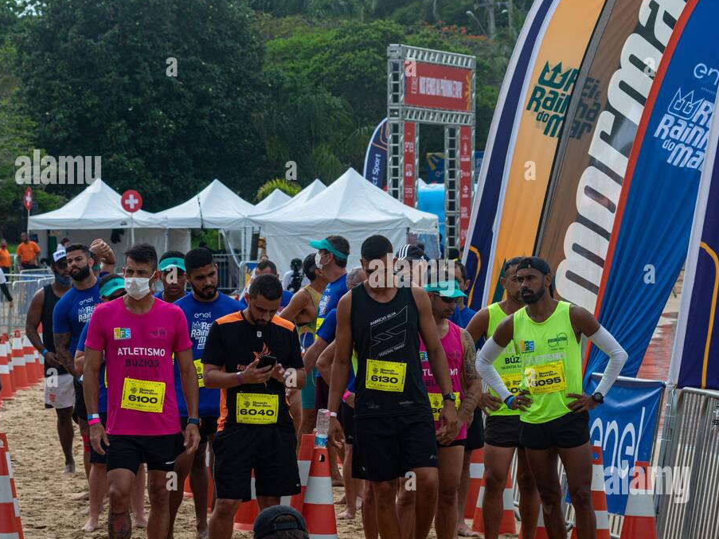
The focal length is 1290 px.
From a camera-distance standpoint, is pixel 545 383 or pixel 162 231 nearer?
pixel 545 383

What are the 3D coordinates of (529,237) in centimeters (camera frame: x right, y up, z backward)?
(157, 30, -1192)

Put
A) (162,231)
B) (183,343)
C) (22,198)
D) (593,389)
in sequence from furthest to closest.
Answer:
(22,198)
(162,231)
(593,389)
(183,343)

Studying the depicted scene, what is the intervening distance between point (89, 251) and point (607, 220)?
168 inches

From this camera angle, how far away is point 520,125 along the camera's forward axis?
41.2 ft

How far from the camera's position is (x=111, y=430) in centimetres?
742

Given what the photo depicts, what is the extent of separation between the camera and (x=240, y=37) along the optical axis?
57.8m

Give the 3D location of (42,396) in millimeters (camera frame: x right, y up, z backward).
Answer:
(-4733, -1895, -19483)

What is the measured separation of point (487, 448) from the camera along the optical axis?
27.3ft

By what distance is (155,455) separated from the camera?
742 cm

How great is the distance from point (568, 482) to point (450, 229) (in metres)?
29.1

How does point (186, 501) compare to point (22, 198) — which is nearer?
point (186, 501)

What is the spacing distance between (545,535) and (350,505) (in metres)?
2.02

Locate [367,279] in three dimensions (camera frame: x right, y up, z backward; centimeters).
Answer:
(5, -6, -772)

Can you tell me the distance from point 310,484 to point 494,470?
1194 millimetres

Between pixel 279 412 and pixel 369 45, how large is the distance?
61.3 meters

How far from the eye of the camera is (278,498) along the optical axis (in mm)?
7626

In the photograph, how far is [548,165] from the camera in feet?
39.0

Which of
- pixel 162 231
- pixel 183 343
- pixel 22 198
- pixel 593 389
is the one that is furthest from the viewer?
pixel 22 198

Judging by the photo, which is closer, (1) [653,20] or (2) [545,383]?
(2) [545,383]

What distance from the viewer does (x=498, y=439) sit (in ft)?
27.1

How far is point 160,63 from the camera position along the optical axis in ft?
177

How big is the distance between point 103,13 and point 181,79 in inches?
162
